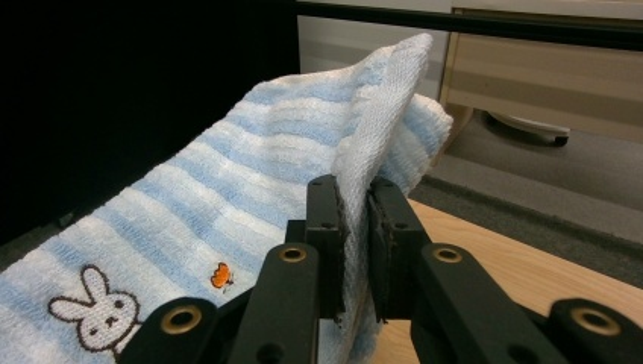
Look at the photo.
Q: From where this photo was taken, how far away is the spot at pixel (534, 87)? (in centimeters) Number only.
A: 111.8
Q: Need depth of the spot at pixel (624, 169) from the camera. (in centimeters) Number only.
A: 141.2
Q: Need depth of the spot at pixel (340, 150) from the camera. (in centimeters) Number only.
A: 12.6
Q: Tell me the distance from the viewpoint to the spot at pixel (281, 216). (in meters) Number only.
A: 0.122
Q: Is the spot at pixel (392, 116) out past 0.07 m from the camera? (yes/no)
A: Yes.
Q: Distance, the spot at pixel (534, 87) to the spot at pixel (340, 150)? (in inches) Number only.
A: 49.8
